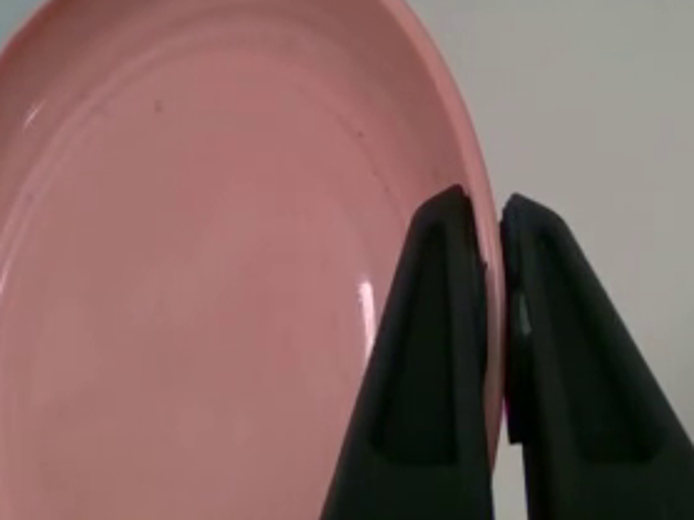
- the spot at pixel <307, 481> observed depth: 0.15 meters
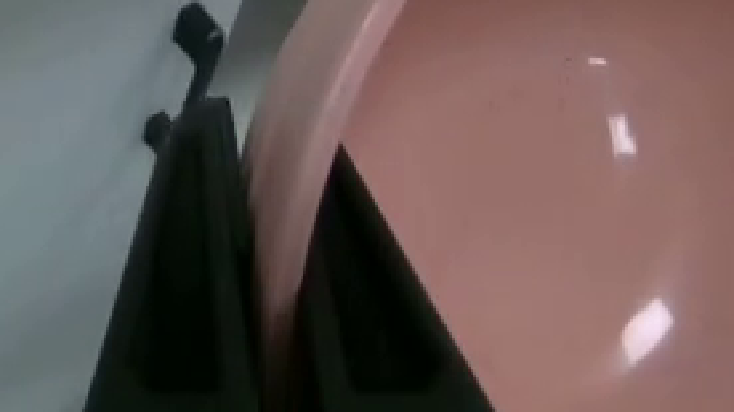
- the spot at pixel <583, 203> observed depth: 0.17 meters
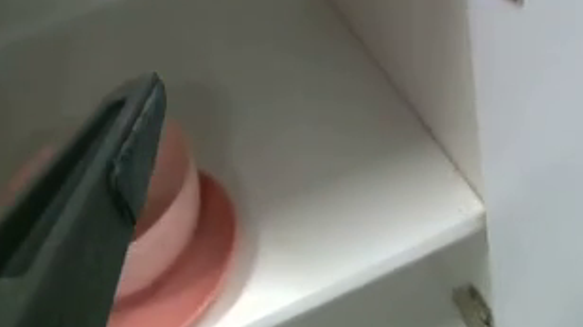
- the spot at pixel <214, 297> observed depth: 0.41 meters
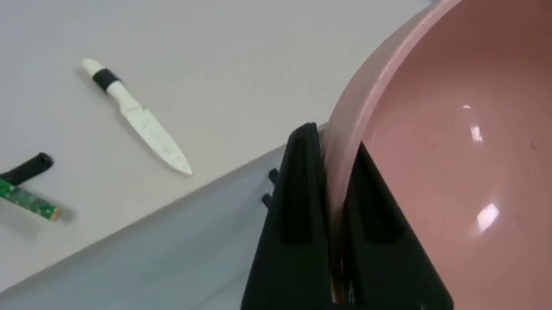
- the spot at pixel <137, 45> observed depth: 0.47 meters
